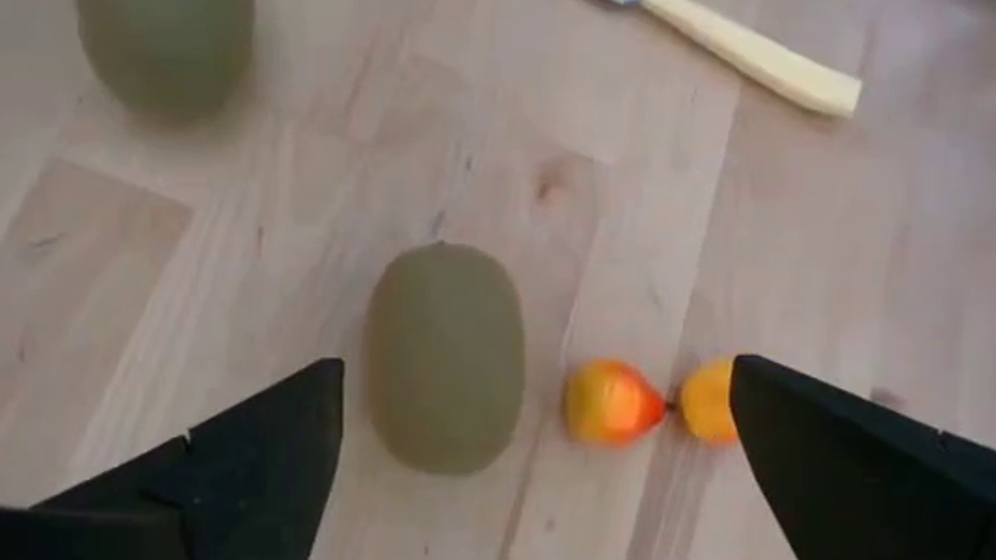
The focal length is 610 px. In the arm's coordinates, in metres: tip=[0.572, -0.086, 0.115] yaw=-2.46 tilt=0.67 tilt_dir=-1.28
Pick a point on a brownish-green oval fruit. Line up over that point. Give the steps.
Brownish-green oval fruit: pixel (444, 315)
Spot straight below the gripper: (447, 398)
Offset right in the picture: about -0.002 m
Offset up in the picture: about 0.023 m
Picture right, in the arm's axes = (cos(yaw), sin(yaw)) = (cos(-2.46), sin(-2.46)) = (-0.777, -0.630)
Picture up, in the arm's axes = (-sin(yaw), cos(yaw)) = (0.630, -0.777)
Move = offset right * picture right + offset up * picture up = -0.002 * (-0.777, -0.630) + 0.023 * (0.630, -0.777) = (0.016, -0.017) m
New position = tip + move = (0.572, -0.086) + (0.016, -0.017) = (0.588, -0.103) m
Length of the move = sqrt(0.016^2 + (-0.017)^2) = 0.023 m
Lined up to begin with (within 0.02 m)? 0.023 >= 0.02, so no
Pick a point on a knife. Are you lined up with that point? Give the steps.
Knife: pixel (820, 88)
Spot straight below the gripper: (447, 398)
Offset right in the picture: about 0.173 m
Offset up in the picture: about 0.139 m
Picture right, in the arm's axes = (cos(yaw), sin(yaw)) = (cos(-2.46), sin(-2.46)) = (-0.777, -0.630)
Picture up, in the arm's axes = (-sin(yaw), cos(yaw)) = (0.630, -0.777)
Move = offset right * picture right + offset up * picture up = 0.173 * (-0.777, -0.630) + 0.139 * (0.630, -0.777) = (-0.047, -0.217) m
New position = tip + move = (0.572, -0.086) + (-0.047, -0.217) = (0.525, -0.303) m
Length of the move = sqrt((-0.047)^2 + (-0.217)^2) = 0.222 m
Lined up (within 0.02 m)? 0.222 >= 0.02, so no
